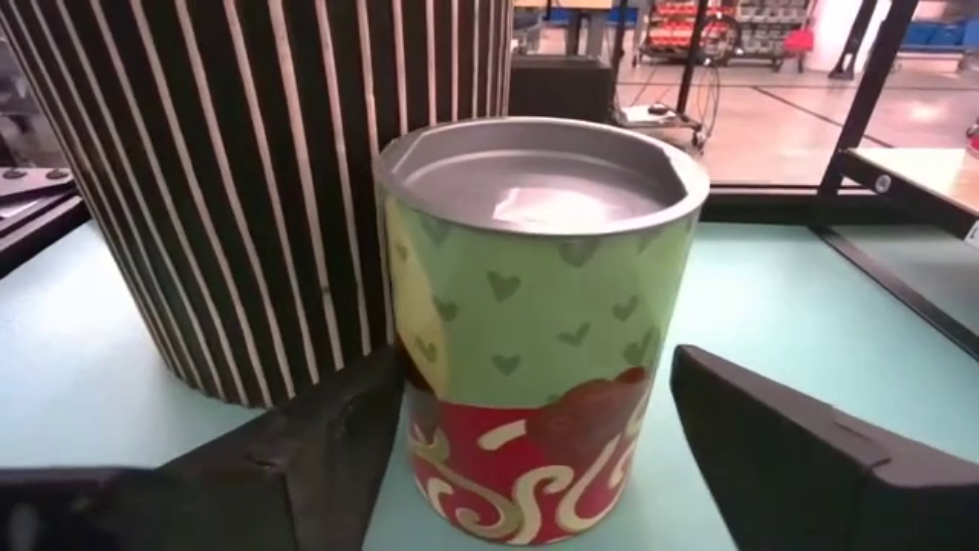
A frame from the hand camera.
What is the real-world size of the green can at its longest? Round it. 0.09 meters.
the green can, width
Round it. 0.05 meters.
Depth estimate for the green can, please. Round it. 0.09 meters.
